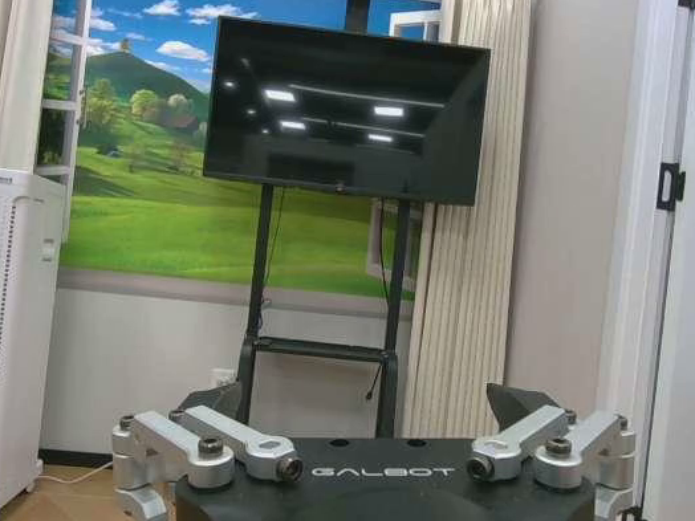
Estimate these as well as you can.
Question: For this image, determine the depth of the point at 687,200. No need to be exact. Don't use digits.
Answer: One hundred forty-one centimetres

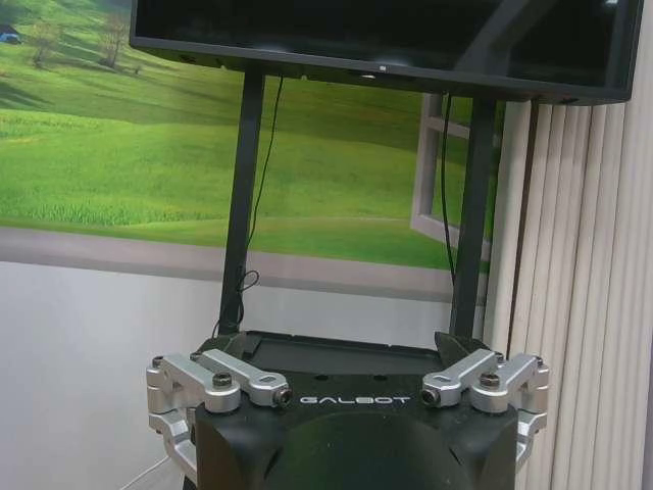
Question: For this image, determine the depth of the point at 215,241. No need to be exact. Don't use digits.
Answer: One hundred centimetres

